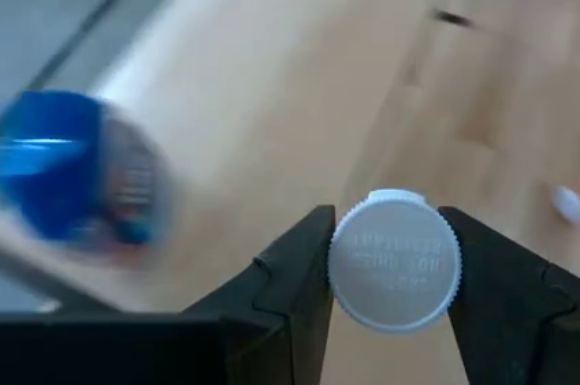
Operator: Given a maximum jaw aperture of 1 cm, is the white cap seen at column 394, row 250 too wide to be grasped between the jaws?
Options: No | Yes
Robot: Yes
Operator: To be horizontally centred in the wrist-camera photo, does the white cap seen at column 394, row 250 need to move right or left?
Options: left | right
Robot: left
